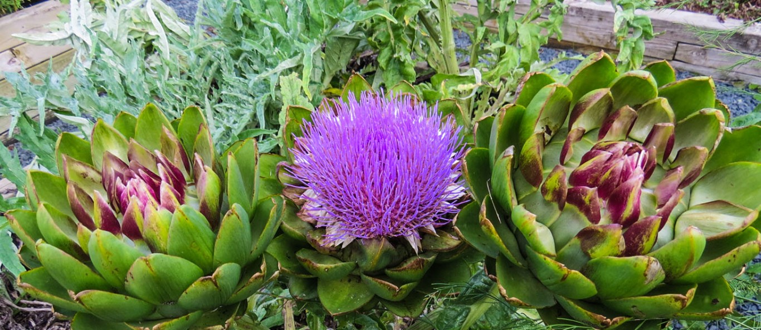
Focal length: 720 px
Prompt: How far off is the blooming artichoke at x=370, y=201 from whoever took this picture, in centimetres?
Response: Approximately 50.8 centimetres.

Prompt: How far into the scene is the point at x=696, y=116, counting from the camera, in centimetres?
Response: Approximately 48.9 centimetres.

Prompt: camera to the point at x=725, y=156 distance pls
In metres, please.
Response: Approximately 0.497 metres.

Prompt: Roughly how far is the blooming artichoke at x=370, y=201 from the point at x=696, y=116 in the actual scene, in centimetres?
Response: Approximately 23.1 centimetres.

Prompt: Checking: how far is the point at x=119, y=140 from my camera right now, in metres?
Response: Approximately 0.531 metres.

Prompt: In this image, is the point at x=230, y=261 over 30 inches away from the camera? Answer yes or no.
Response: No.

